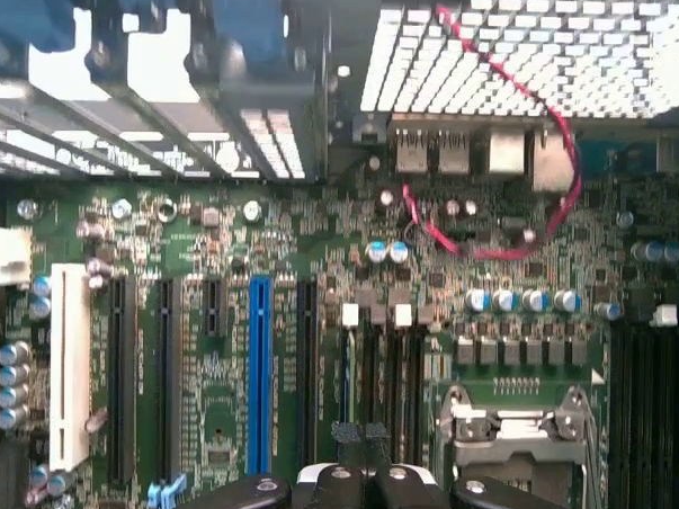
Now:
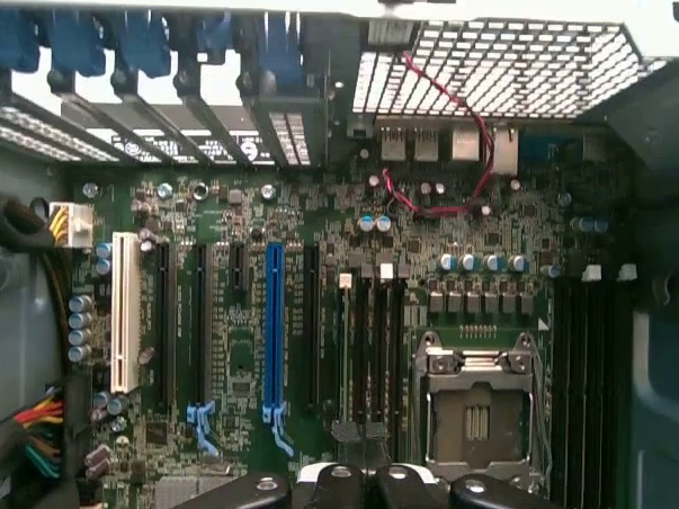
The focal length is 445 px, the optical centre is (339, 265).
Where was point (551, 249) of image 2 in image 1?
[607, 282]
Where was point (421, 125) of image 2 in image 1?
[448, 128]
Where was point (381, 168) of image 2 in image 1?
[395, 181]
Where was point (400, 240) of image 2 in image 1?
[419, 272]
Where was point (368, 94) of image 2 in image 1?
[383, 84]
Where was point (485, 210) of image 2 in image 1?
[528, 234]
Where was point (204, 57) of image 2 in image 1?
[134, 23]
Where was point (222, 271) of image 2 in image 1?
[194, 312]
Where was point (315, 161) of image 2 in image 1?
[311, 173]
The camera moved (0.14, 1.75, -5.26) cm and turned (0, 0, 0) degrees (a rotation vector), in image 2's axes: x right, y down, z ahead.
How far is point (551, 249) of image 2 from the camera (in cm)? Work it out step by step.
In image 1: (607, 282)
Lens distortion: small
Without the rotation = (607, 282) rotated by (0, 0, 0) degrees = (607, 282)
Shift in x = 607 - 551 = 56 px
Pixels from centre = 607 - 339 = 268 px
Depth = (focal length * move right - pixels from centre * move ahead) / shift = (445 * 0.14 - 268 * (-5.26)) / 56 = (62.3 - (-1409.68)) / 56 = 1471.98 / 56 = 26.3 cm
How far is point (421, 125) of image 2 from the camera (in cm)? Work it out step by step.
In image 1: (448, 128)
Lens distortion: small
Without the rotation = (448, 128) rotated by (0, 0, 0) degrees = (448, 128)
Shift in x = 448 - 421 = 27 px
Pixels from centre = 448 - 339 = 109 px
Depth = (focal length * move right - pixels from centre * move ahead) / shift = (445 * 0.14 - 109 * (-5.26)) / 27 = (62.3 - (-573.34)) / 27 = 635.64 / 27 = 23.5 cm
